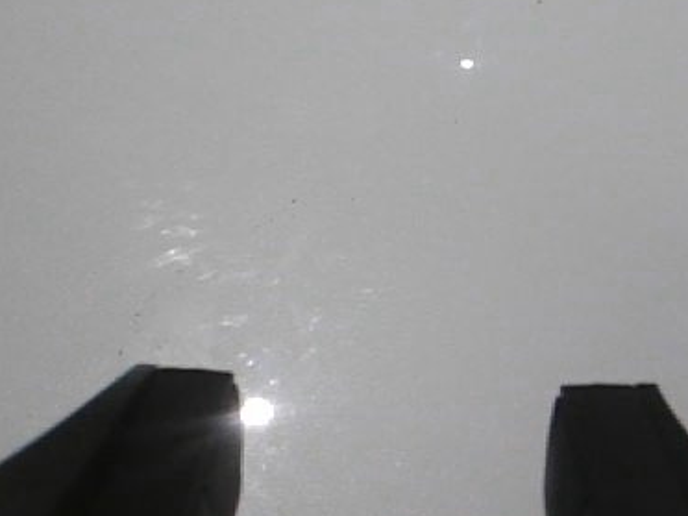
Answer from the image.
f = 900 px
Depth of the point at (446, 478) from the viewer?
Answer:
That's 36.7cm.
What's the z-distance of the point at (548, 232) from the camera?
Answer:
It's about 46.0cm away.
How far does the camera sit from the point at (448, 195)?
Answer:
It's about 47.2cm away.
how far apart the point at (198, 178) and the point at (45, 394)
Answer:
About 13.7cm.
